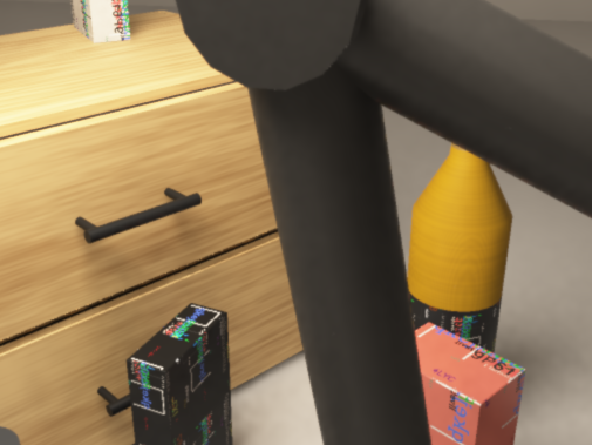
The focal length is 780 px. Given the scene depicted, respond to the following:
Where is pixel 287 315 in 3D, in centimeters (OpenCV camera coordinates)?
(-0.9, 10.1, 85.1)

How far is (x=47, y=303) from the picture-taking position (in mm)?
628

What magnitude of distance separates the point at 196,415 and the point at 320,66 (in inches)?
16.61

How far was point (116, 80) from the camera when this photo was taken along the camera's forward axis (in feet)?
2.22

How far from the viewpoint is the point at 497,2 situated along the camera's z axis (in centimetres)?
266.2

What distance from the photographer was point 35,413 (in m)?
0.66

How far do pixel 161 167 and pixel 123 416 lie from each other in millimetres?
241

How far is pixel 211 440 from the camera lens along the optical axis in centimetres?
68.1

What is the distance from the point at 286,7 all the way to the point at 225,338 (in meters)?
0.42

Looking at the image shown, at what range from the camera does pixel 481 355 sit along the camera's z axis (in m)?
0.61

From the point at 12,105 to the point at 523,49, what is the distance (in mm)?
440

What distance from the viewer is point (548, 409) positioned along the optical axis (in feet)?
2.68

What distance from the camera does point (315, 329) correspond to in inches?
14.34

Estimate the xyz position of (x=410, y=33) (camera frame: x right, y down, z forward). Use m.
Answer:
(0.044, -0.072, 0.298)

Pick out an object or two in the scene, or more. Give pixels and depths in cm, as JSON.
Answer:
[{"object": "box", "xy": [182, 416], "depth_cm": 62.2}]
